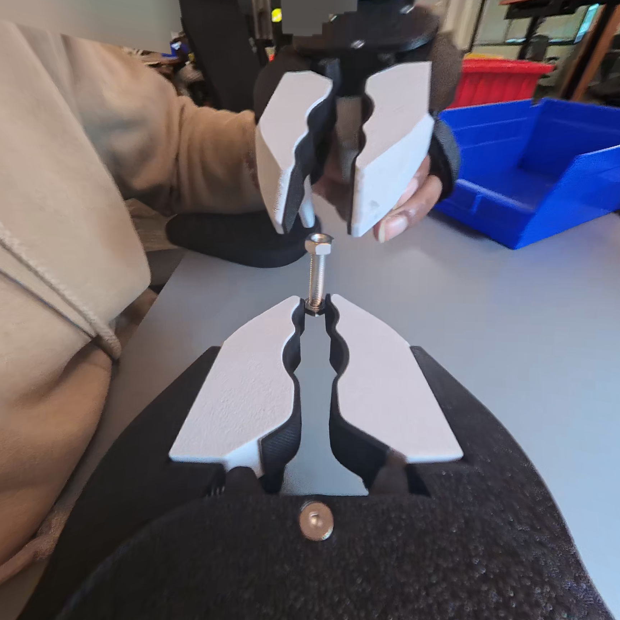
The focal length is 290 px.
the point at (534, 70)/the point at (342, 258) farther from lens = point at (534, 70)
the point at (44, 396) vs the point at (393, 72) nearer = point at (393, 72)
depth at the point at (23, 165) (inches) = 6.8
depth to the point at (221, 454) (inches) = 2.5
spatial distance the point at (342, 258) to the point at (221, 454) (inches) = 11.0
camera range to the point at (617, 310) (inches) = 10.0
